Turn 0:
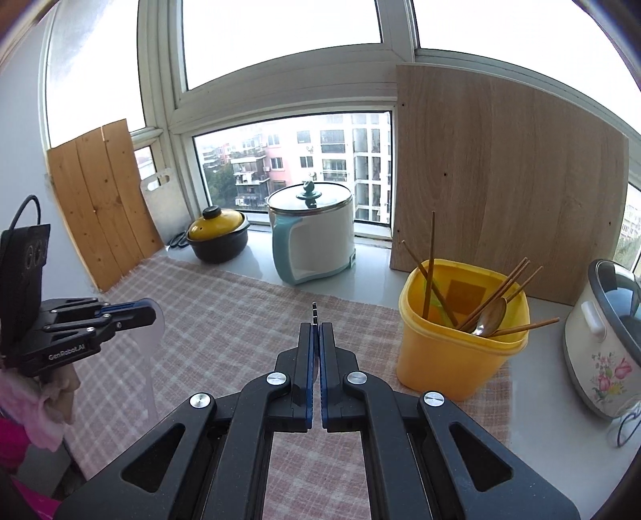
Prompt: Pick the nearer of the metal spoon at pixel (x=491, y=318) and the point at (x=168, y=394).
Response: The metal spoon at pixel (x=491, y=318).

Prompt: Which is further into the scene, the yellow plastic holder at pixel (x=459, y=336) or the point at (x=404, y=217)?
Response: The point at (x=404, y=217).

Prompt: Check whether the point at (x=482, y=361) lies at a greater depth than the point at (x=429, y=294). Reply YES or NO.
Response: NO.

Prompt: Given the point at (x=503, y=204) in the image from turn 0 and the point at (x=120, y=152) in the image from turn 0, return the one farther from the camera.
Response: The point at (x=120, y=152) in the image from turn 0.

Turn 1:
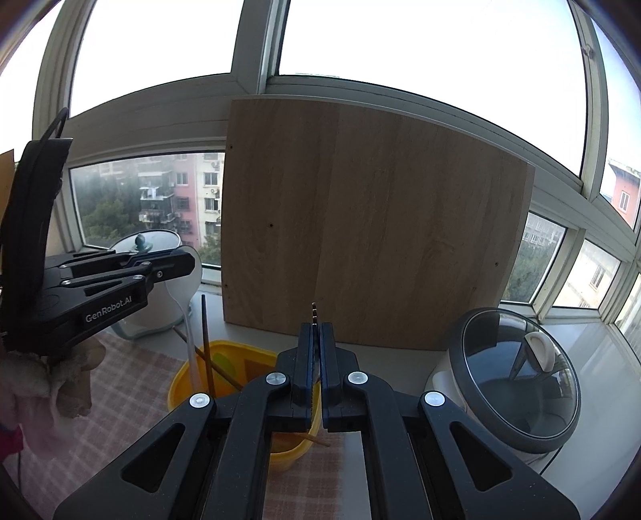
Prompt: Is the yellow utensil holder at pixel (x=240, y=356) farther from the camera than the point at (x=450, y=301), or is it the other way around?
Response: The point at (x=450, y=301).

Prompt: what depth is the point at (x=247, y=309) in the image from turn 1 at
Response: Approx. 44.8 cm.

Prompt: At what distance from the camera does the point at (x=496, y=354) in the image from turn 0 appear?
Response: Approx. 16.5 cm.

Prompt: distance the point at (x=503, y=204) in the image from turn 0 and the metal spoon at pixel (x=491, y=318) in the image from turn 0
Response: Approx. 25.7 cm.

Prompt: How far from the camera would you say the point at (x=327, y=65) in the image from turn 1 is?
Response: Approx. 35.0 cm.

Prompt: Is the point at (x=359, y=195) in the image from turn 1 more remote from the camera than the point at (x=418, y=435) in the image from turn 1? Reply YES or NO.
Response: YES.

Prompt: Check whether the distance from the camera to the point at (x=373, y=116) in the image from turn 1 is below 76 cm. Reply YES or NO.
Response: YES.

